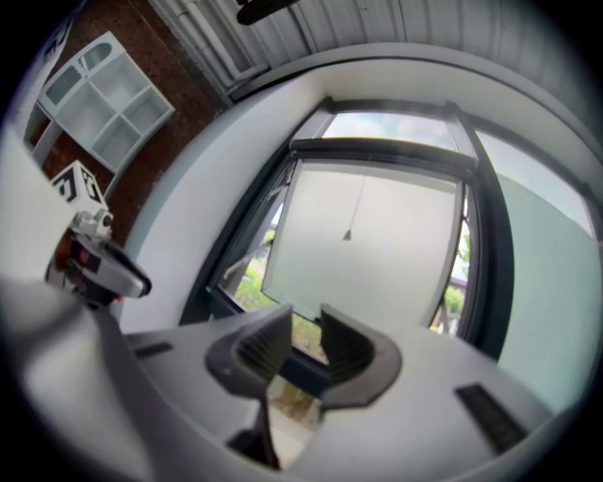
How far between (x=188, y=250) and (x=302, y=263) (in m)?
0.499

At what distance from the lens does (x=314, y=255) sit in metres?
0.674

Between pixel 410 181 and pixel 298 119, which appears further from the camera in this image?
pixel 298 119

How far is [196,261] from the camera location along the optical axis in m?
0.474

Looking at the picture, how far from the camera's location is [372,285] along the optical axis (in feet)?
1.781

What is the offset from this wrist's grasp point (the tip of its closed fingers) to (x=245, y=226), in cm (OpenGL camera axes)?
(-23.8, 9.9, -45.0)

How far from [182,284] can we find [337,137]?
35.41 inches

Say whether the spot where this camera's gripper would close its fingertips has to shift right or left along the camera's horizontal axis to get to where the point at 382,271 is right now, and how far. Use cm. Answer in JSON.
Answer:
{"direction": "right", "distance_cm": 32.8}

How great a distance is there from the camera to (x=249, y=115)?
18.22 inches

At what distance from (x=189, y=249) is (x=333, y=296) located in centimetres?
62.1

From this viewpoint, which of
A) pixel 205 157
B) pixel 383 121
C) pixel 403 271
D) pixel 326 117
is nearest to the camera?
pixel 205 157

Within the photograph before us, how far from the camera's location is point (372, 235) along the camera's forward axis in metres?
0.566

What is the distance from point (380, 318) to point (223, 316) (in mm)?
611

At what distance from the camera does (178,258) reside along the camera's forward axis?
40.8 centimetres

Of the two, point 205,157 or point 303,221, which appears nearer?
point 205,157

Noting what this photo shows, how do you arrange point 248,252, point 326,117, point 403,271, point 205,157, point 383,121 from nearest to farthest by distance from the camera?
1. point 205,157
2. point 403,271
3. point 248,252
4. point 383,121
5. point 326,117

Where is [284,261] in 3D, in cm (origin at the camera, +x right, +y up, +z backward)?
(-11.1, -12.7, -74.6)

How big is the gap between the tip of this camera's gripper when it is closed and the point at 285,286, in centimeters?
65.9

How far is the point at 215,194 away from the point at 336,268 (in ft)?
1.941

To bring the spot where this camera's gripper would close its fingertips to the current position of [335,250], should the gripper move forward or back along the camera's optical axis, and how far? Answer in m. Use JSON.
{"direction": "forward", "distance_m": 0.523}

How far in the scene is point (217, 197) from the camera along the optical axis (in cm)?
48.8

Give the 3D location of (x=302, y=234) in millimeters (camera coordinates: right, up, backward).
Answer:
(-10, 14, -713)

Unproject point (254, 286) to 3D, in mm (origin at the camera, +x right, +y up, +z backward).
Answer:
(-716, -706, -1908)

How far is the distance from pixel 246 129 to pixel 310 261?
0.660m

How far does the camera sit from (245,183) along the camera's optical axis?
0.584 m

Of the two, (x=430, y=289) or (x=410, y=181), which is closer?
(x=430, y=289)

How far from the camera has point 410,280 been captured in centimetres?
47.8
